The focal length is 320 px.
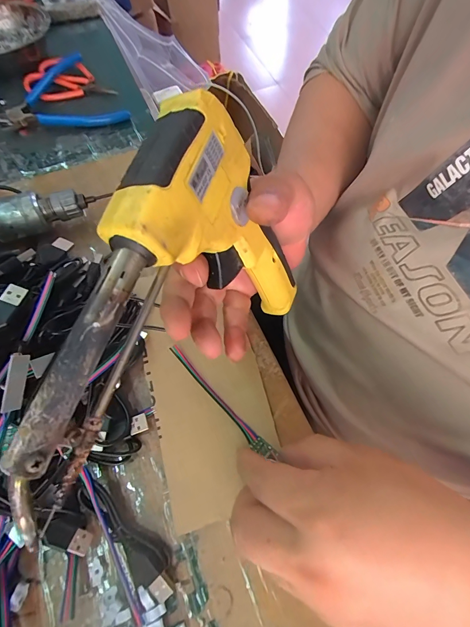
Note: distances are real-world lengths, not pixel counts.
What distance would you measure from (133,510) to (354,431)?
192 millimetres

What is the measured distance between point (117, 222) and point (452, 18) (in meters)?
0.234

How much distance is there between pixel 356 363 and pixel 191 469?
16.0 centimetres

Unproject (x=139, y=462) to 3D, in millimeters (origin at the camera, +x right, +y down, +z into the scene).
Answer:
(-68, 107, 229)

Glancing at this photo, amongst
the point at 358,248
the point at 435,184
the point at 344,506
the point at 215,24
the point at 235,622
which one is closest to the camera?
the point at 344,506

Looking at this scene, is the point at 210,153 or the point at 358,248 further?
the point at 358,248

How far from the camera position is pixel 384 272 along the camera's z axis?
0.245m

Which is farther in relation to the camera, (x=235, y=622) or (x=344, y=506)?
(x=235, y=622)

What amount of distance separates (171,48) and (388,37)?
1.489 ft

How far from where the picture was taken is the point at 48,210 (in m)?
0.294

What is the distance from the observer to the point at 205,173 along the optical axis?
0.475 feet

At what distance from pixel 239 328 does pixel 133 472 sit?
126 millimetres

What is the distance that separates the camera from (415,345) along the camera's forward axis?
224 mm

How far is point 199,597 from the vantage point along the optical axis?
19.6 cm

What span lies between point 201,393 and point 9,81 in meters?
0.475

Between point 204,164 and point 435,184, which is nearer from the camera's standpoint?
point 204,164

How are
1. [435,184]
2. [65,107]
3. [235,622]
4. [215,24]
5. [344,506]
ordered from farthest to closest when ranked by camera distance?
[215,24], [65,107], [435,184], [235,622], [344,506]

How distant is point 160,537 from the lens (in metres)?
0.210

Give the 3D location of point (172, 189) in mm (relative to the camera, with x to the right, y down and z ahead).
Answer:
(-25, -50, 129)

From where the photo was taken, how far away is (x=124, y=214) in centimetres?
12.3

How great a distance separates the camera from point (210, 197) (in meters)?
0.151

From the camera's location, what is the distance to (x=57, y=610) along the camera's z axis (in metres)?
0.195

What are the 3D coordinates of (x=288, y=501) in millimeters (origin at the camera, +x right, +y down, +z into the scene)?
(26, 92, 154)
